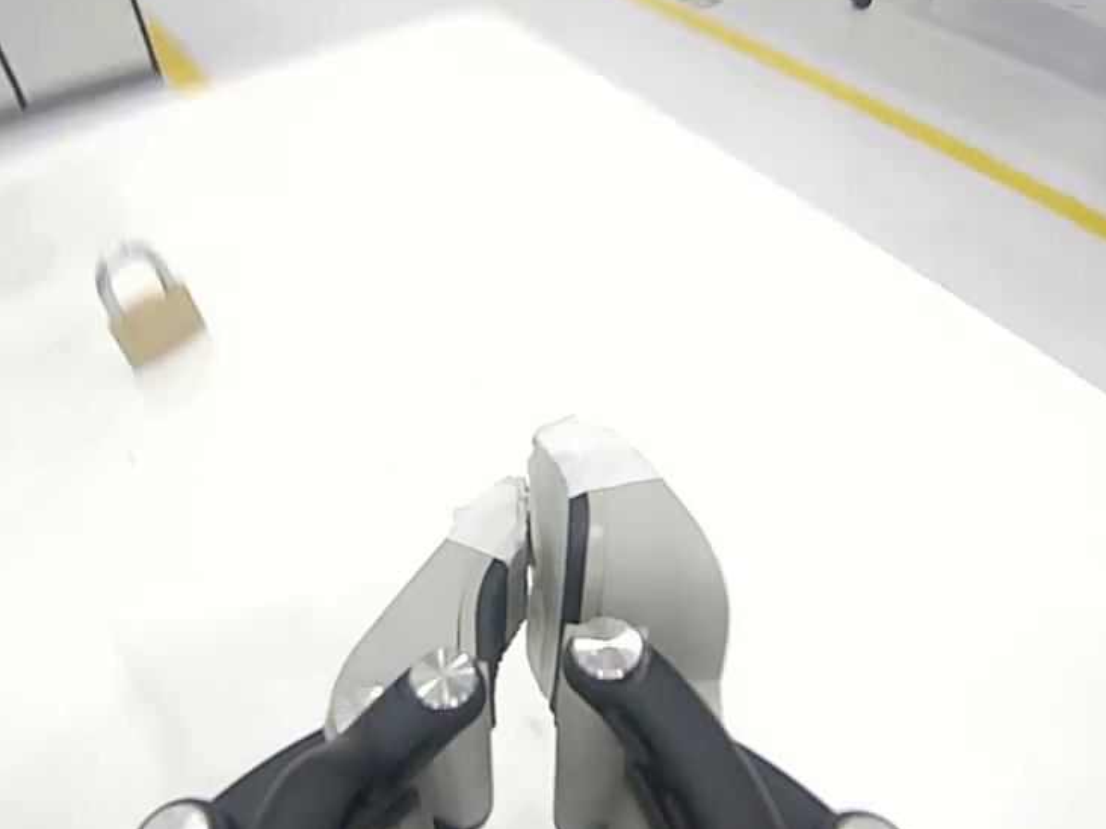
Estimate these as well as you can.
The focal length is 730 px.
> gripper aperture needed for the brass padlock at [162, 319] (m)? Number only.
0.04
